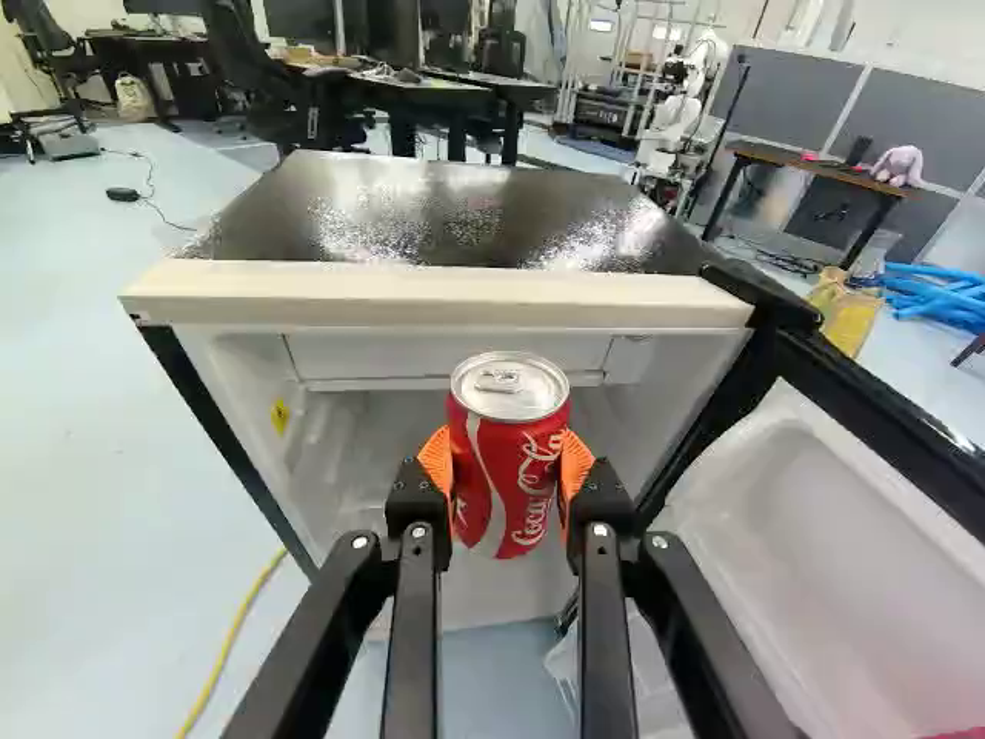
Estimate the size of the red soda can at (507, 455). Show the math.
Real size ≈ 11.0 cm
Opposite edges: (507, 351), (507, 558)
Apparent size = 558 − 351 = 207 px
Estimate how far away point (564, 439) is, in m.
0.18
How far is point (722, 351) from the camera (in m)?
0.32
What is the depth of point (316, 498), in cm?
44.9
